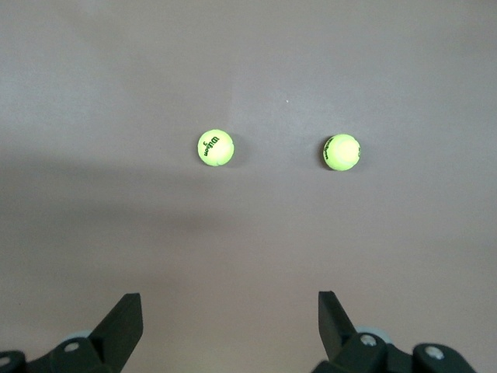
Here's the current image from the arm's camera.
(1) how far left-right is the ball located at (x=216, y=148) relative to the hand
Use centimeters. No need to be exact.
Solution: 5cm left
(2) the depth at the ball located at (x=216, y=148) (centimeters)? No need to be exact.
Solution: roughly 54cm
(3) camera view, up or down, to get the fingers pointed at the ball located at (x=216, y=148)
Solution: up
